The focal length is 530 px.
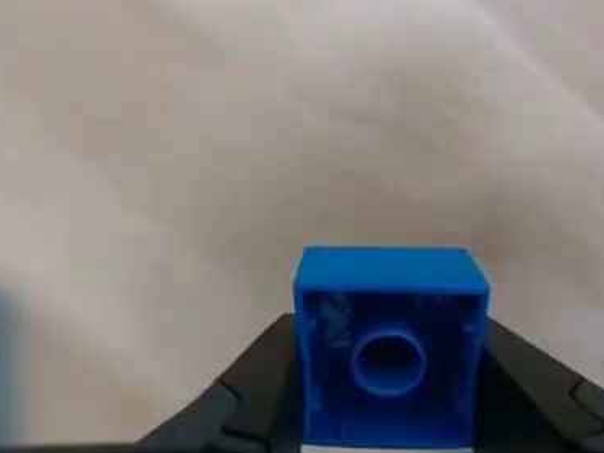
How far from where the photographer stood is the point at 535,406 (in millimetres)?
66

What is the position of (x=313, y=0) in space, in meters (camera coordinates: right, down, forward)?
(0.003, -0.054, 0.126)

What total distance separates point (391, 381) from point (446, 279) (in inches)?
0.76

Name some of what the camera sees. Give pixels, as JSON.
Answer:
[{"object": "blue square brick", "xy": [389, 343]}]

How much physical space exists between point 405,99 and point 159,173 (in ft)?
0.221

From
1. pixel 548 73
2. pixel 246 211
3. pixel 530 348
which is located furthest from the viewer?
pixel 246 211

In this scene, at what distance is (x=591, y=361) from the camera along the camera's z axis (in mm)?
134

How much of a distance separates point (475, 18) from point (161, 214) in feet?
0.308

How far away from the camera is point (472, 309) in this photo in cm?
8.3

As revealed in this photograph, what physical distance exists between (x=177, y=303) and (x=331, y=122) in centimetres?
6.7

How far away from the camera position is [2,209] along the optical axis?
0.154 m

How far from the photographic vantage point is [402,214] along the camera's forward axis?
5.28 inches

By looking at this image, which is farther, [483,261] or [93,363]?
[93,363]

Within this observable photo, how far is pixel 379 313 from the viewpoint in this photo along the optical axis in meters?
0.086

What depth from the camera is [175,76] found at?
136mm

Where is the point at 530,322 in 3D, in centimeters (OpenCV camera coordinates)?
(6.0, 2.5, 13.5)

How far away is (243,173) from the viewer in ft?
0.457

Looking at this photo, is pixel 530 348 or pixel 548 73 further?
pixel 548 73
